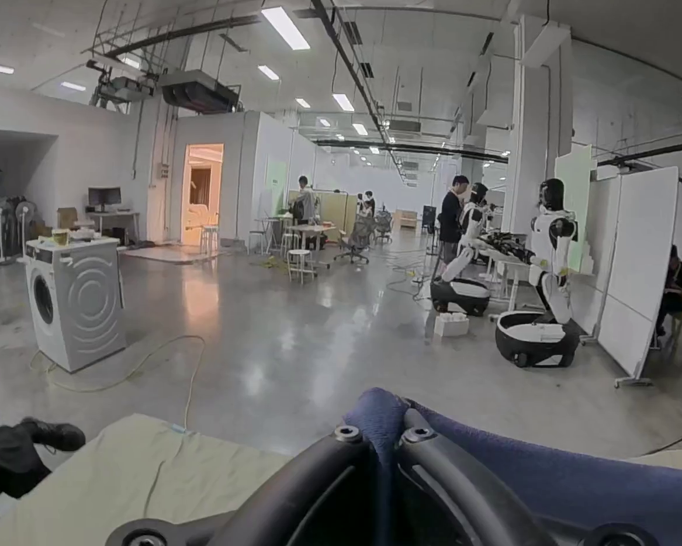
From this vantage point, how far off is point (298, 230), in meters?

Roughly 5.555 meters

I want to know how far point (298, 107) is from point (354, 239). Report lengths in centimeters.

Roughly 350.6 centimeters

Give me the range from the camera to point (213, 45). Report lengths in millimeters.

Roughly 5563 millimeters

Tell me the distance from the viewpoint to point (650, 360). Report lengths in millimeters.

Roughly 2300 millimeters

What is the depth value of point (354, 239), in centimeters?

Roughly 655.4 centimeters

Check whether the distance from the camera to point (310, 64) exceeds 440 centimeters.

Yes

